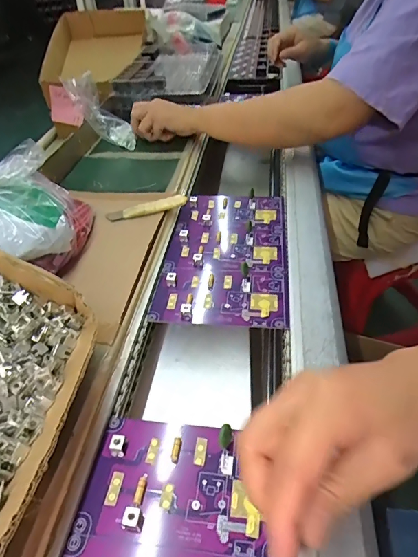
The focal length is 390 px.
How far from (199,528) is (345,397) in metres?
0.145

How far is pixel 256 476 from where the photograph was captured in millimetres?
197

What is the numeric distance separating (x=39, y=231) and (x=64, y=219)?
0.121ft

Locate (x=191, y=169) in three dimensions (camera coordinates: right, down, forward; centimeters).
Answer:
(-2.9, -17.9, 63.9)

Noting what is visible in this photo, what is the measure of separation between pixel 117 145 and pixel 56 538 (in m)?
0.617

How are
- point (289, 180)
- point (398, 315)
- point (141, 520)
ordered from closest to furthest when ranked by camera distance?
point (141, 520), point (289, 180), point (398, 315)

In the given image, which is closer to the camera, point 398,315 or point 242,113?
point 242,113

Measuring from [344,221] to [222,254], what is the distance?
46.6cm

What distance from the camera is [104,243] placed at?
0.487 meters

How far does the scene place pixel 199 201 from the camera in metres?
0.578

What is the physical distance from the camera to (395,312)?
1.182 m

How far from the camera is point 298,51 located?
91.2 centimetres

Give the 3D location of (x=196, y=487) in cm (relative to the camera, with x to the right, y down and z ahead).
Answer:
(-0.9, 14.8, 27.5)

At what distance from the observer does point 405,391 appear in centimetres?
19.9

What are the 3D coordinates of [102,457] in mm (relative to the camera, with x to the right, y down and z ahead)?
(-80, 135, 294)

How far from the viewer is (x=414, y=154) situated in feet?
2.407

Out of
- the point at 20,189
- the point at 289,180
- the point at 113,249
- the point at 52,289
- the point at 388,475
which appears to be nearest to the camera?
the point at 388,475

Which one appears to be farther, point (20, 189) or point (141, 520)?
point (20, 189)

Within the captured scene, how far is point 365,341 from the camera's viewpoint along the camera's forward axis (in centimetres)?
98.4

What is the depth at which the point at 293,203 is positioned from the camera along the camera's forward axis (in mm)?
533

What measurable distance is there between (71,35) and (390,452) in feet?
4.883

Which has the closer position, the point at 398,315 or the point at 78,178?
the point at 78,178

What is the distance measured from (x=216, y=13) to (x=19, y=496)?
1.933 m
